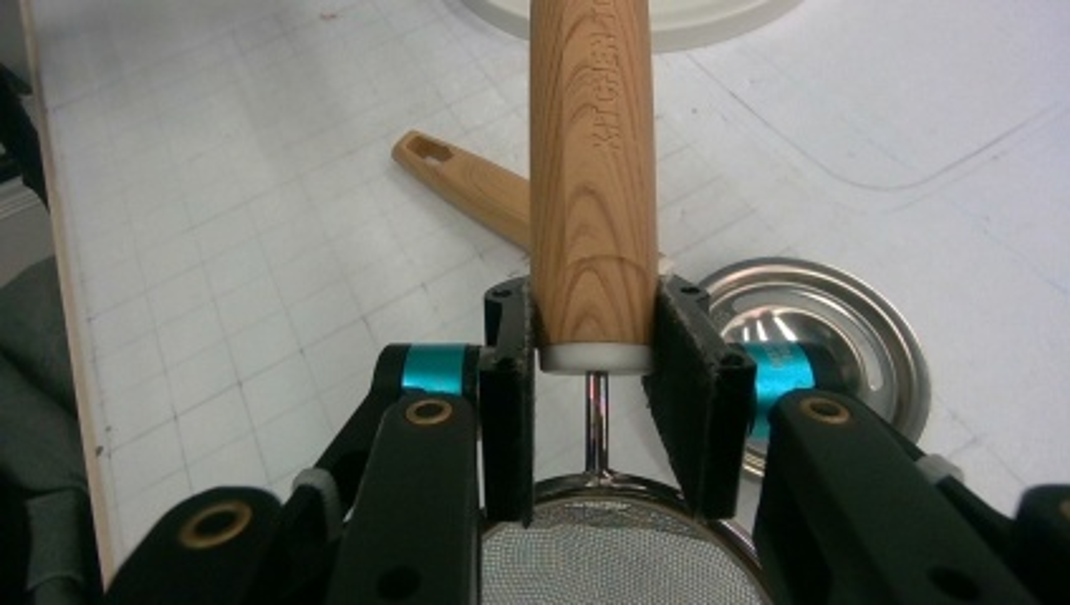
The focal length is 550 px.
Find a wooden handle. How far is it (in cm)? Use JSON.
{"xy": [473, 182], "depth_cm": 19.8}
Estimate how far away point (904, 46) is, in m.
0.229
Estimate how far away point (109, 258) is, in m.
0.223
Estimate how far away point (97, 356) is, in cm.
20.1
